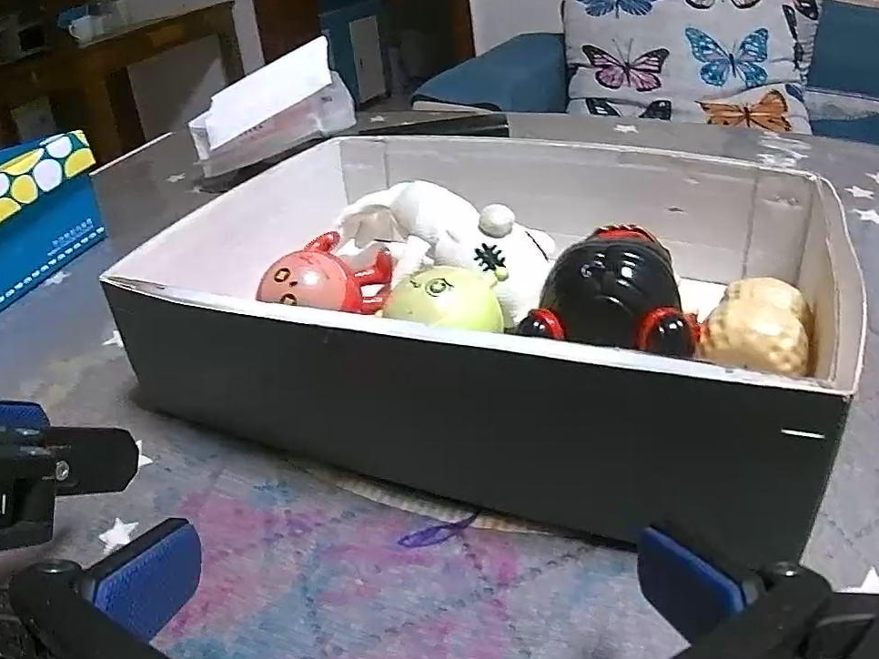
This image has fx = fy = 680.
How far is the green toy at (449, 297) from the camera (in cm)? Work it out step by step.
True size: about 4.2 cm
Endpoints: (392, 291), (499, 303)
Apparent size = sqrt((499 - 392)^2 + (303 - 291)^2) = 108 px
Distance from the camera = focal length * true size / apparent size = 680 * 4.2 / 108 = 26.4 cm
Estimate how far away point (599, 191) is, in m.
0.341
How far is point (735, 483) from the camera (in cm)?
17.5
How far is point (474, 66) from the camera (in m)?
1.467
